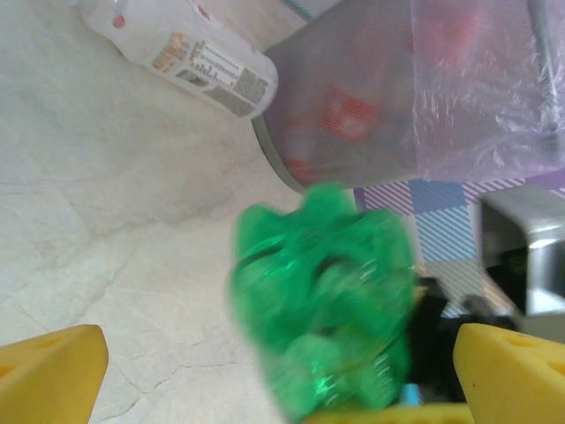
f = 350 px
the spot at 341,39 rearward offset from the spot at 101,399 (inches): 4.6
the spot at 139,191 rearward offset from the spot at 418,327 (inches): 3.7
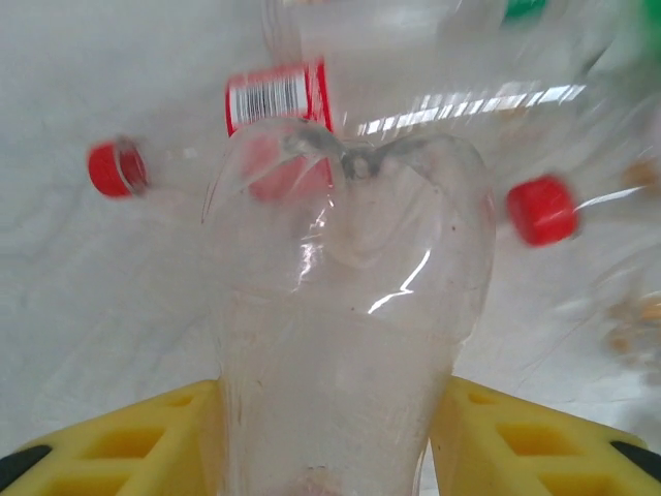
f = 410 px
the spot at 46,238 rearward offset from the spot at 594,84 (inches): 1.5
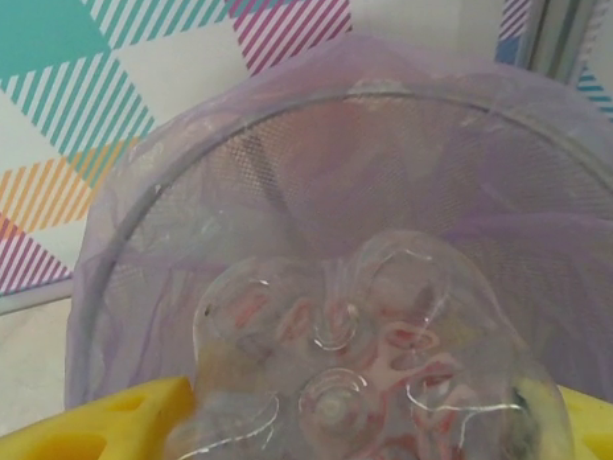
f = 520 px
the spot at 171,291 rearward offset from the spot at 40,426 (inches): 7.6
